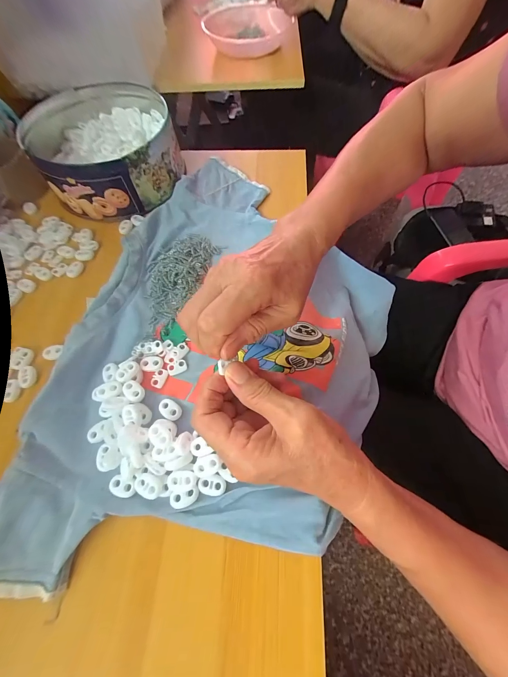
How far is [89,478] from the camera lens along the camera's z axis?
219 millimetres

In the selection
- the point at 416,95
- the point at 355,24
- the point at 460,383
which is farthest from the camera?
the point at 355,24

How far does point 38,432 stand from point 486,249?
55.9cm

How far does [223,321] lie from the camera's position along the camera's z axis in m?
0.167

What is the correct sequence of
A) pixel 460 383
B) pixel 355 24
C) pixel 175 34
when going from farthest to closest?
pixel 175 34 → pixel 355 24 → pixel 460 383

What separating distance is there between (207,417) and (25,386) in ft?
0.684

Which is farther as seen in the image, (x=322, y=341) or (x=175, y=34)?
(x=175, y=34)

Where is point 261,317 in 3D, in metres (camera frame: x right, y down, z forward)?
(0.006, -0.016, 0.193)

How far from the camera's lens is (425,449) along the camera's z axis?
33.5 centimetres

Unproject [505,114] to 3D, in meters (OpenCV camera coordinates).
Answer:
(0.193, -0.172, 0.199)

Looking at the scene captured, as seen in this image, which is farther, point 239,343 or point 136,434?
point 136,434

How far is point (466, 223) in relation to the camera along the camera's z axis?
578mm

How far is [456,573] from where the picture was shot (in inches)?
6.63

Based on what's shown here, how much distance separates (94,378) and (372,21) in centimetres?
71.3

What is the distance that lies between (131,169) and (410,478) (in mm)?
499

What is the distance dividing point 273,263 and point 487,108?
0.226 metres

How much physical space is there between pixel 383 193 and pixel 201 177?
255 mm

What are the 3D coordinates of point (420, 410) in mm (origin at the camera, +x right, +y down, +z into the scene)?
(229, 99, 356)

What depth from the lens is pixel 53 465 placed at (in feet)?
0.705

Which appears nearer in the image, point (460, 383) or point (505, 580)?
point (505, 580)

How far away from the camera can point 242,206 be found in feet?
1.149

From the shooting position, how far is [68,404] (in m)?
0.236

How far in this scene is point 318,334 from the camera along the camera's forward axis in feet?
0.888
